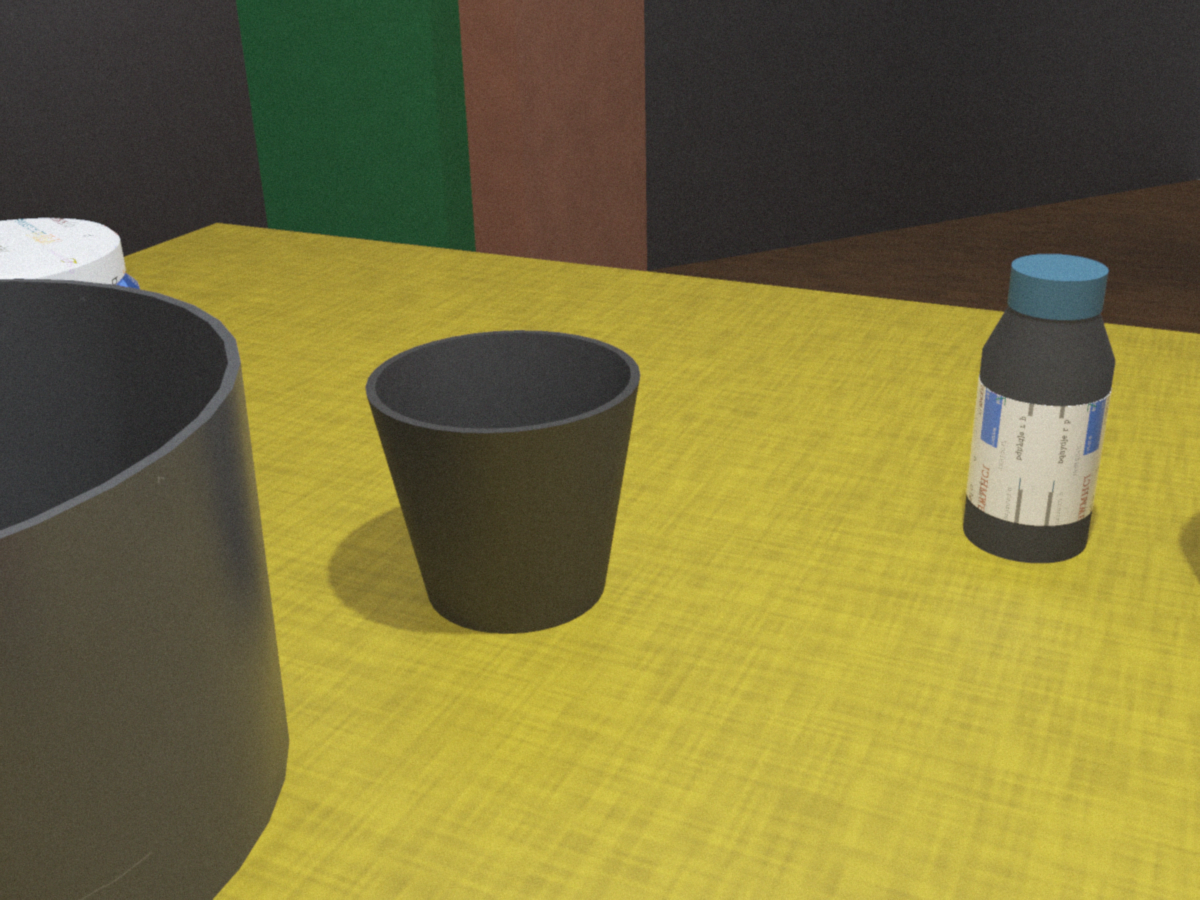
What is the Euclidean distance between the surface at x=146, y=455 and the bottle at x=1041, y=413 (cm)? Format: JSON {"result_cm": 28.6}
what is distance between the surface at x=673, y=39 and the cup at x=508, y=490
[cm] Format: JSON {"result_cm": 302.1}
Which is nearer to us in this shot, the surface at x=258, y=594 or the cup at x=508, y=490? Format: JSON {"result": "surface at x=258, y=594"}
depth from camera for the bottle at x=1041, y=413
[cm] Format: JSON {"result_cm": 41.2}
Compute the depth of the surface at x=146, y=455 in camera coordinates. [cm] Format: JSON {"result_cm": 38.8}
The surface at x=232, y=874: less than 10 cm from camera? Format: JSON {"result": false}
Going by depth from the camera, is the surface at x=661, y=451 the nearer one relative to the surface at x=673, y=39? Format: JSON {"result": true}
